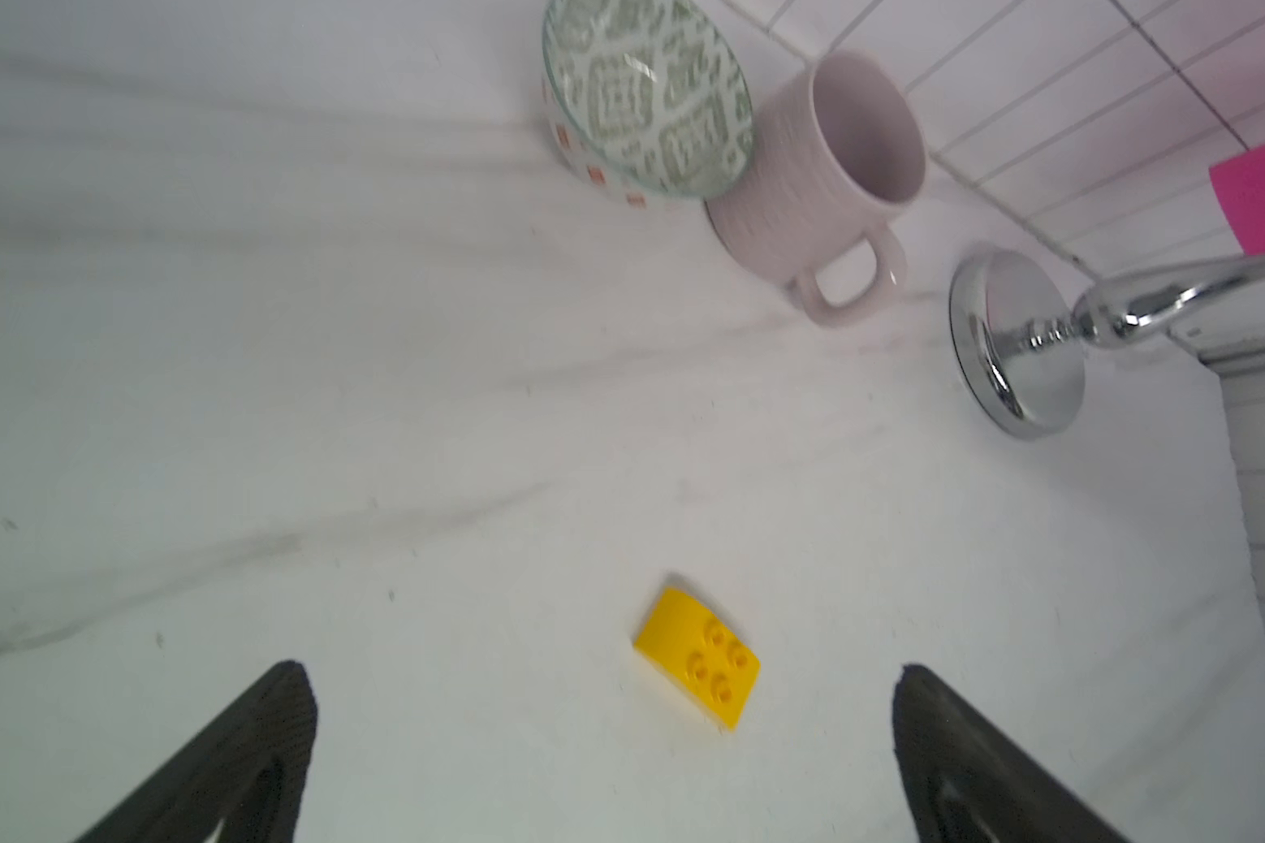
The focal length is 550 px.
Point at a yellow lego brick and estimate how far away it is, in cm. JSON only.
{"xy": [686, 640], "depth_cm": 25.4}
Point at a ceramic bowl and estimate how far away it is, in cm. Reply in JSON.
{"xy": [648, 105], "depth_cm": 30.8}
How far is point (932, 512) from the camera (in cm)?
37.6
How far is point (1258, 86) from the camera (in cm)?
38.6
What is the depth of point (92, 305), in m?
0.195
